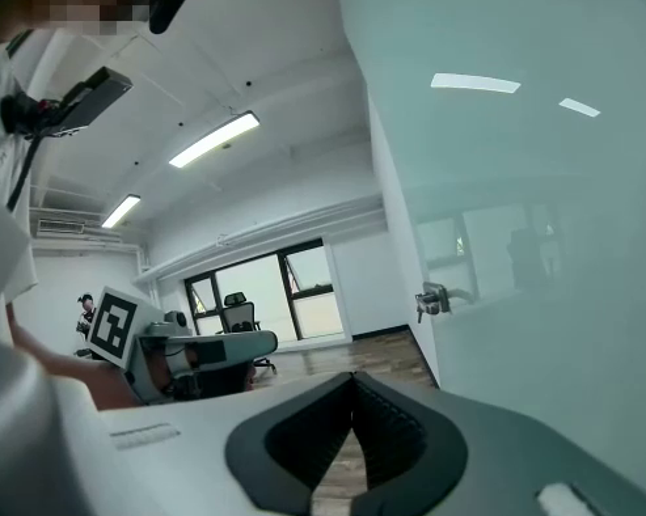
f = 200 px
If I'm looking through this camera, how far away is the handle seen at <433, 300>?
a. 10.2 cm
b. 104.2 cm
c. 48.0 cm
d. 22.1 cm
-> c.
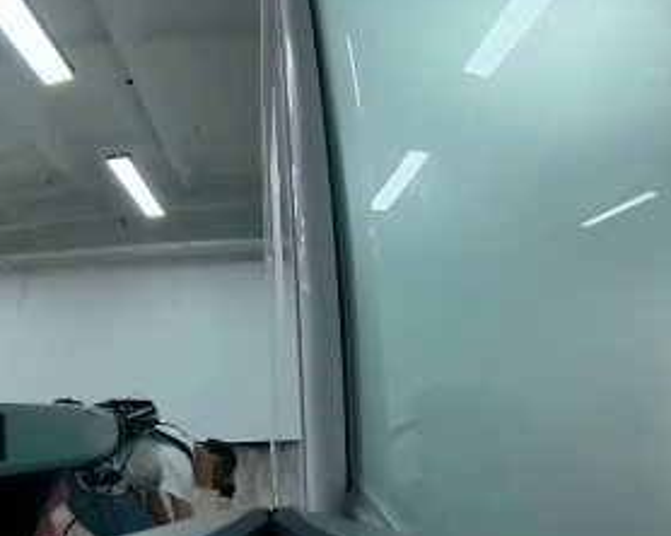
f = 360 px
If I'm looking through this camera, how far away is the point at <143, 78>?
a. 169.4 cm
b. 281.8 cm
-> b.
